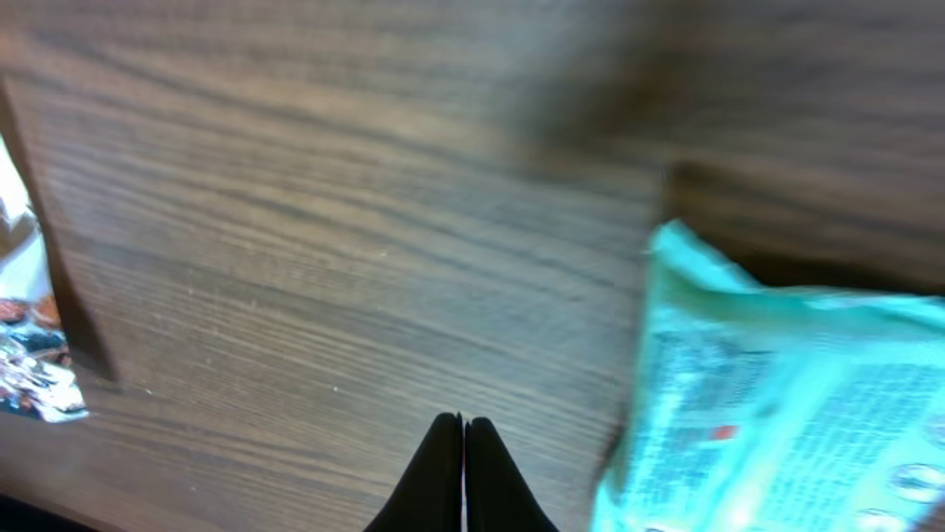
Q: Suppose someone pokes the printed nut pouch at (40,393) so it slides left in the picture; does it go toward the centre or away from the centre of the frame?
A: away from the centre
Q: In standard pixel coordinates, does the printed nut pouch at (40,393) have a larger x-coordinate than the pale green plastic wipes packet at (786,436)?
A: no
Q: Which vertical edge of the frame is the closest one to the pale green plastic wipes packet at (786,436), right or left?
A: right
